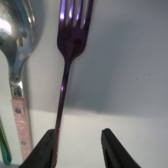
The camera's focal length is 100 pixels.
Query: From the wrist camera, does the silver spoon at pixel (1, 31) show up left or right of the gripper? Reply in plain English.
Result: Relative to my fingers, the silver spoon at pixel (1, 31) is on my left.
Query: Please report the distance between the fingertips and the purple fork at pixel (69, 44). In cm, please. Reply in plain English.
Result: Distance from the claw tips to the purple fork at pixel (69, 44) is estimated at 8.0 cm.
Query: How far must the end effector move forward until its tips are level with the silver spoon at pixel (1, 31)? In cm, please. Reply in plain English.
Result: Moving straight along its axis, the tool tip reaches the level of the silver spoon at pixel (1, 31) after 2.0 cm.
